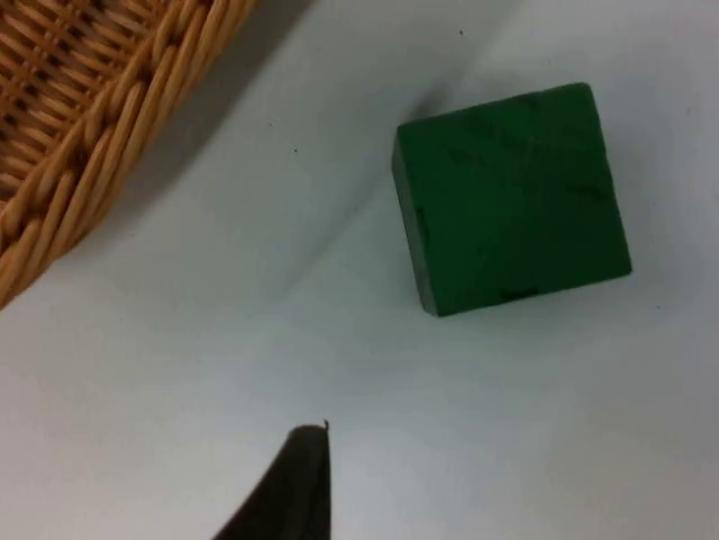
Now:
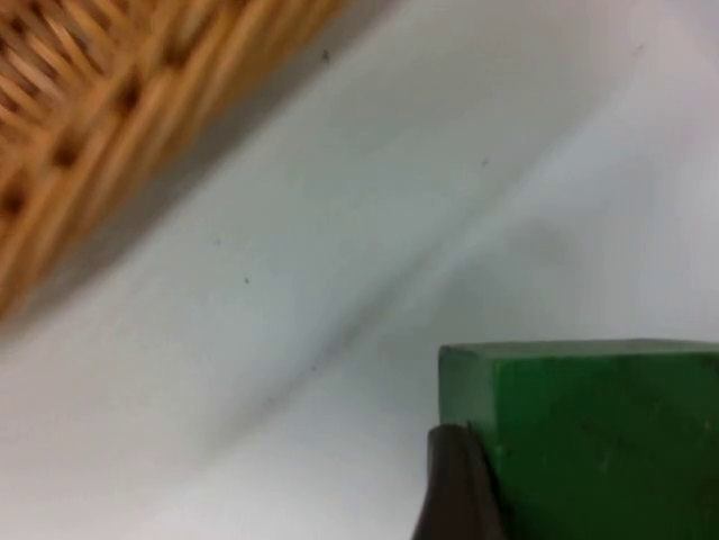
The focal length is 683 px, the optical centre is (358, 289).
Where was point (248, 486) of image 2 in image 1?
[323, 299]
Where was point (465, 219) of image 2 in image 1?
[454, 78]
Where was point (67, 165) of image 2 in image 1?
[177, 44]
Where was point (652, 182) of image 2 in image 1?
[595, 26]
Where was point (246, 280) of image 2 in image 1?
[297, 151]
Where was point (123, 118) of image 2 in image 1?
[205, 8]
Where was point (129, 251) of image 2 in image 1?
[211, 141]
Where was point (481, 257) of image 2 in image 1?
[470, 105]
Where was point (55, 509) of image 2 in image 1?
[190, 332]
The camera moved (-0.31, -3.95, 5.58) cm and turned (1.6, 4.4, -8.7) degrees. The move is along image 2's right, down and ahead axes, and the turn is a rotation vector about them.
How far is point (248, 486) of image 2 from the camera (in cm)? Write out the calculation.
Match in image 1: (323, 299)
Lens distortion: small
With the camera's turn undone = (323, 299) rotated by (-1.6, -4.4, 8.7) degrees = (268, 309)
Parallax in y = 309 - 486 = -177 px
Pixels from centre = 309 - 289 = 20 px
Depth = (focal length × move down - pixels from centre × move ahead) / parallax = (683 × (-3.95) - 20 × 5.58) / (-177) = (-2697.85 - 111.6) / (-177) = -2809.45 / (-177) = 15.9 cm
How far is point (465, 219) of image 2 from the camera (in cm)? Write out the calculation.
Match in image 1: (454, 78)
Lens distortion: small
With the camera's turn undone = (454, 78) rotated by (-1.6, -4.4, 8.7) degrees = (429, 113)
Parallax in y = 113 - 219 = -106 px
Pixels from centre = 113 - 289 = -176 px
Depth = (focal length × move down - pixels from centre × move ahead) / parallax = (683 × (-3.95) - (-176) × 5.58) / (-106) = (-2697.85 - (-982.08)) / (-106) = -1715.77 / (-106) = 16.2 cm
